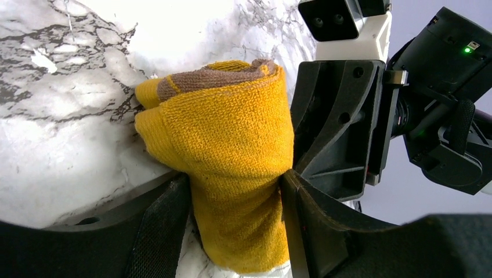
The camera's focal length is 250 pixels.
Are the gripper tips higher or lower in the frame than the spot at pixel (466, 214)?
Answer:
higher
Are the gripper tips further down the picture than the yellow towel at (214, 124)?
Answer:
yes
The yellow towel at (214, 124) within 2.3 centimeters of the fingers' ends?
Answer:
no
